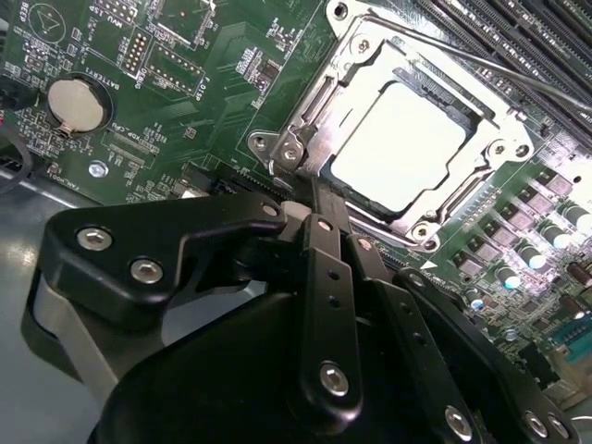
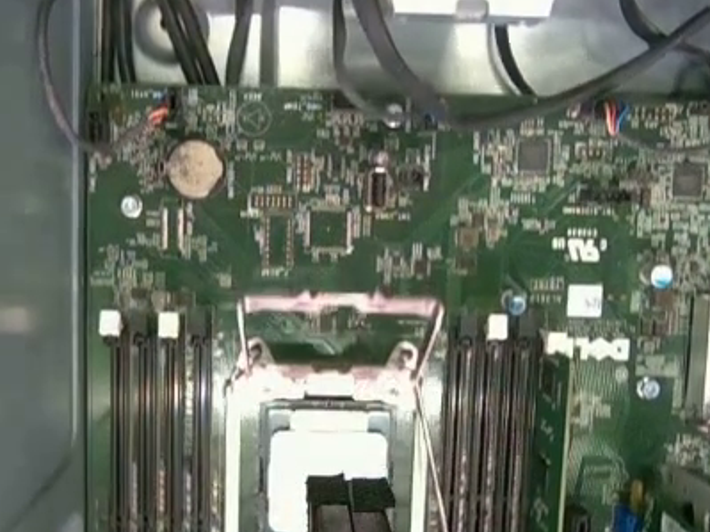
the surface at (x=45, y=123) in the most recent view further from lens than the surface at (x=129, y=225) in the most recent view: no
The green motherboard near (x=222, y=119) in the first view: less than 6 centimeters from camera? no
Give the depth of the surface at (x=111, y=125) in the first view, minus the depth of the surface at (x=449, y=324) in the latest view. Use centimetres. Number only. -12
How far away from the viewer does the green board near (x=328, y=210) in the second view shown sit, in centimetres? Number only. 26
